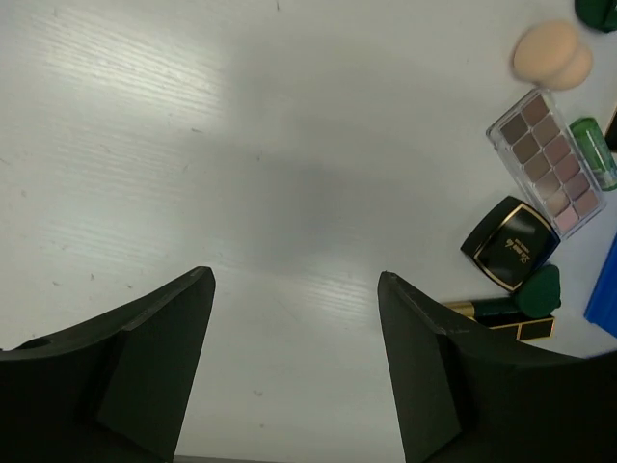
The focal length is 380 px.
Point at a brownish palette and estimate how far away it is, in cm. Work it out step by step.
Pixel: (532, 139)
Opposite edges: (519, 182), (576, 147)
Apparent span = √((576 − 519)² + (182 − 147)²) = 67 px
Actual span ≈ 5.4 cm
Distance from the camera = focal length × actual span / apparent span = 380 × 5.4 / 67 = 30.6 cm
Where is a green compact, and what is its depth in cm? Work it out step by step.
Pixel: (513, 241)
Opposite edges: (482, 272), (540, 214)
Apparent span = √((540 − 482)² + (272 − 214)²) = 82 px
Actual span ≈ 6.6 cm
Distance from the camera = focal length × actual span / apparent span = 380 × 6.6 / 82 = 30.6 cm
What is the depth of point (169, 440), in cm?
10.7
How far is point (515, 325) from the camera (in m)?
0.342
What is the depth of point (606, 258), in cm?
36.0
